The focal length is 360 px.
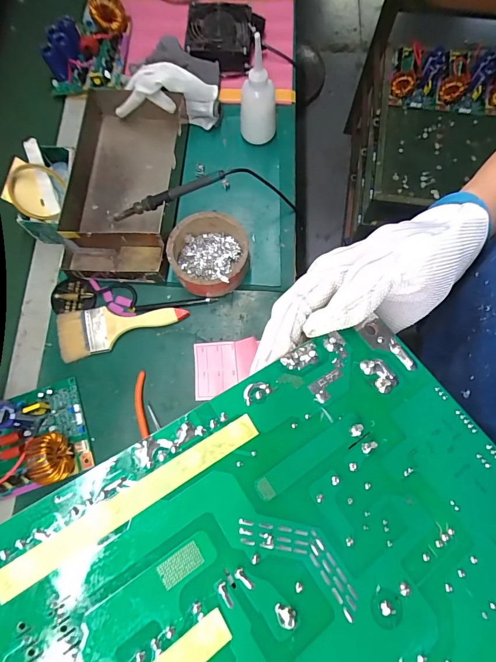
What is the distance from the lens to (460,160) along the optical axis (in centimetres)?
104.4

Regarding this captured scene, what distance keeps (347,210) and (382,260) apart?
135.2 centimetres

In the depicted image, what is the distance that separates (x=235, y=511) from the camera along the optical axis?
0.459ft

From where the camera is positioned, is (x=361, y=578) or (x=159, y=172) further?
(x=159, y=172)

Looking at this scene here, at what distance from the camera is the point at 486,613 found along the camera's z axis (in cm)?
13.4

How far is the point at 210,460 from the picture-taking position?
14.7 cm

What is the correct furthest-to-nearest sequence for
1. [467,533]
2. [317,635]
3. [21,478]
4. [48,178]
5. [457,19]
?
[457,19], [48,178], [21,478], [467,533], [317,635]

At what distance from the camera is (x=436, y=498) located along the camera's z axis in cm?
15.2

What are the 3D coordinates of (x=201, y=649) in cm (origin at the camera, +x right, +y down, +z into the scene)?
(-1.5, 10.4, 11.9)

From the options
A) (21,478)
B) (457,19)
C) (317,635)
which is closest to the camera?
(317,635)

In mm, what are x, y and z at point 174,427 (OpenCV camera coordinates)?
(-30, 40, 151)

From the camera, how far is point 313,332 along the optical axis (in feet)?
0.580

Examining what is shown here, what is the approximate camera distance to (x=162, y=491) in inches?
5.48

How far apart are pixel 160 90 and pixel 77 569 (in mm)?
686

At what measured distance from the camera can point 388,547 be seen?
0.141 metres

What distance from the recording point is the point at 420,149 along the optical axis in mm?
1060

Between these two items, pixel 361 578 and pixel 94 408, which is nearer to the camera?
pixel 361 578

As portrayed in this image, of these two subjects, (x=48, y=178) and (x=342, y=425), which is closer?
(x=342, y=425)

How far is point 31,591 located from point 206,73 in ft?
2.629

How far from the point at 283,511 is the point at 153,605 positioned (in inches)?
2.15

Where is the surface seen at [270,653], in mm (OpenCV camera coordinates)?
(7, 108, 121)

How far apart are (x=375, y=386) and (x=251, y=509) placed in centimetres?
7.9

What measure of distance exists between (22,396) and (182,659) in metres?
0.535
